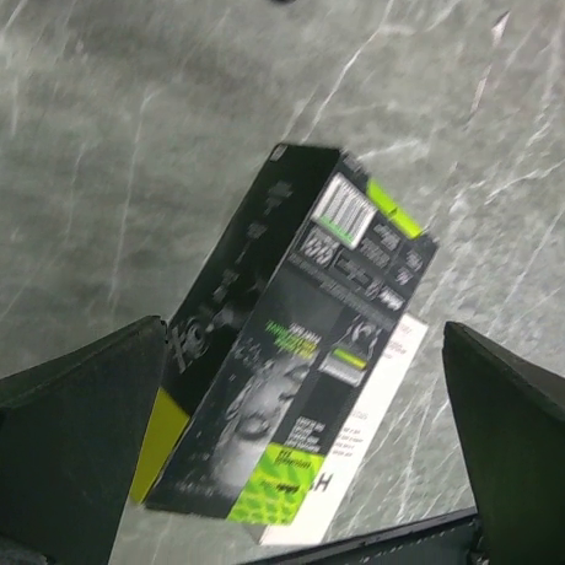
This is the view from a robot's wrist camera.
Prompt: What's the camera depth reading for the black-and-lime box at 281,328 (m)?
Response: Depth: 0.221 meters.

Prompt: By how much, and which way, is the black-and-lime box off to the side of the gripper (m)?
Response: For the black-and-lime box: 0.013 meters left.

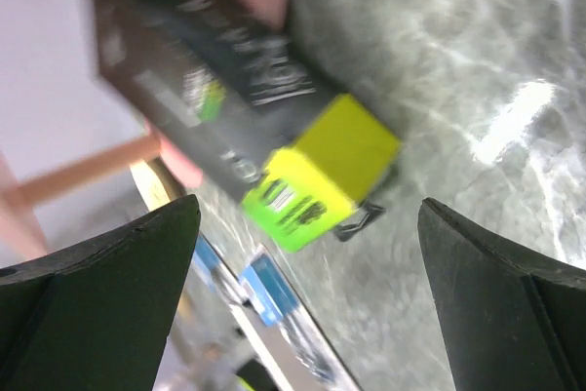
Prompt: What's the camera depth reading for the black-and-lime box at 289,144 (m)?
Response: Depth: 0.181 meters.

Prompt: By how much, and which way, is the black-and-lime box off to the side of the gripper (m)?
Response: For the black-and-lime box: 0.009 meters left.

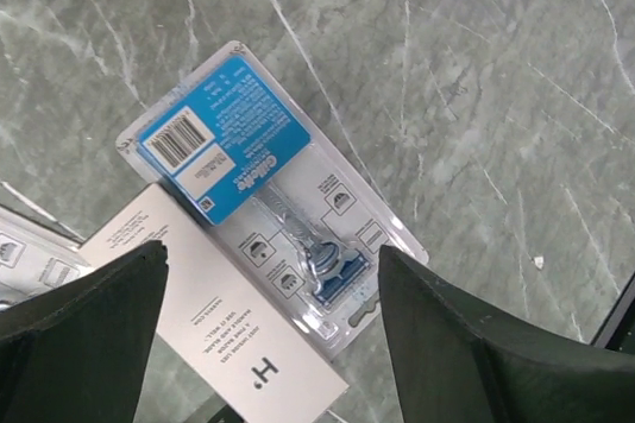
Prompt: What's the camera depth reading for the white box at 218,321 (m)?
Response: Depth: 0.260 meters.

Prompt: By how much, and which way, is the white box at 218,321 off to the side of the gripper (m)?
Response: For the white box at 218,321: 0.034 meters left.

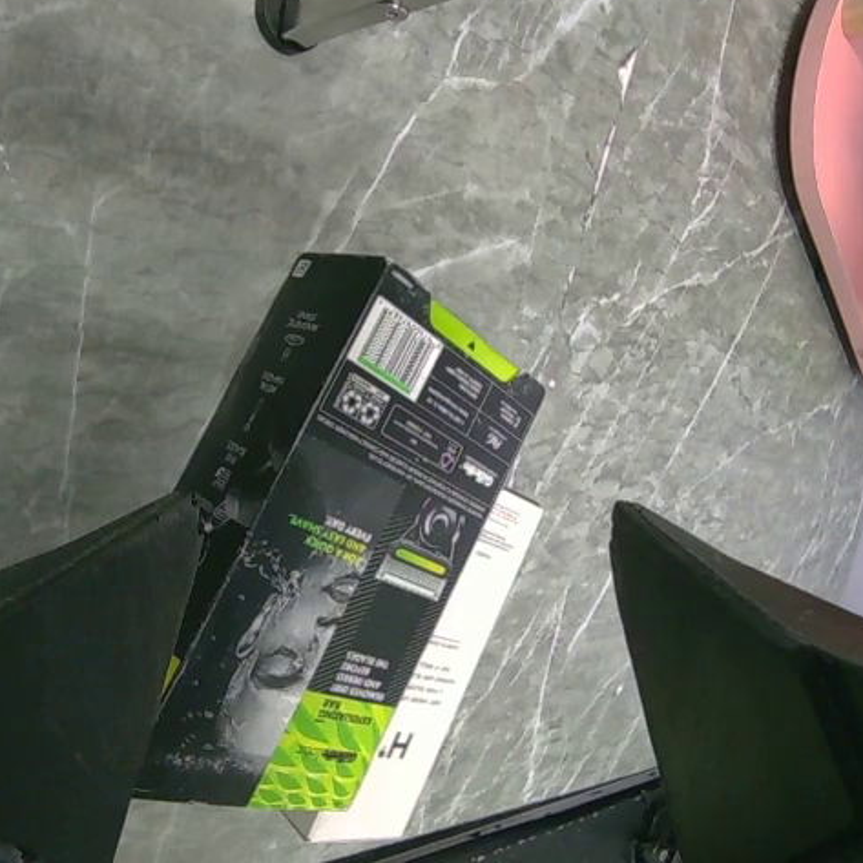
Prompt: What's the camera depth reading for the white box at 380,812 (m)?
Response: Depth: 0.310 meters.

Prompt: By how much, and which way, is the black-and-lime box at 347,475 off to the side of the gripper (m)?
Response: For the black-and-lime box at 347,475: 0.022 meters left.

